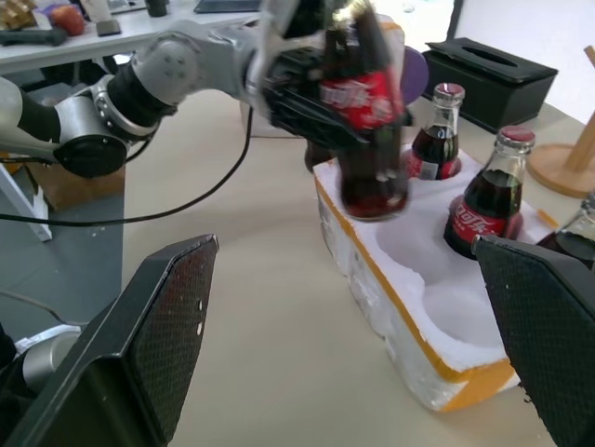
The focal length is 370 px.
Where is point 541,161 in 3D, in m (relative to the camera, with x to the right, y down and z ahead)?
(0.381, -0.095, 0.557)

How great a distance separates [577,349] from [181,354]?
0.074 meters

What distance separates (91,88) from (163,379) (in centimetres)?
39.7

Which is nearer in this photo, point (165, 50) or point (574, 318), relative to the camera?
point (574, 318)

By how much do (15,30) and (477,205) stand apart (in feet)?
4.727

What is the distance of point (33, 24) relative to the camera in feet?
3.775

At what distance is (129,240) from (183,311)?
424 millimetres

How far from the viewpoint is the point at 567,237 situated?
0.251m

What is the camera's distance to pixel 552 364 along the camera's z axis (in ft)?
0.227

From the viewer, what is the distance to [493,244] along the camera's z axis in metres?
0.094

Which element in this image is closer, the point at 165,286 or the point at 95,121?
the point at 165,286

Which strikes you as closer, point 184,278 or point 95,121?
point 184,278

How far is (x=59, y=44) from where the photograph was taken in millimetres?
1102

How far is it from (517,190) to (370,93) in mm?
166

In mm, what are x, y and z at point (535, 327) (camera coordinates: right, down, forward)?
(50, 22, 75)

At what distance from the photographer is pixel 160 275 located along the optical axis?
0.071 m

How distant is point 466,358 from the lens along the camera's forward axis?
233 millimetres

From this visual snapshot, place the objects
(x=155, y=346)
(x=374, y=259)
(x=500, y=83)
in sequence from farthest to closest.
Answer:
(x=500, y=83) > (x=374, y=259) > (x=155, y=346)

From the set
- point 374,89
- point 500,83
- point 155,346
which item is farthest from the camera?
point 500,83

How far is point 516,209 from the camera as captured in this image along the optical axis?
305 mm

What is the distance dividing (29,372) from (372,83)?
47.2 cm

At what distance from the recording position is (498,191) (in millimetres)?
299

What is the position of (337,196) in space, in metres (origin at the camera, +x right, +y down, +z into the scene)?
(0.041, -0.026, 0.351)
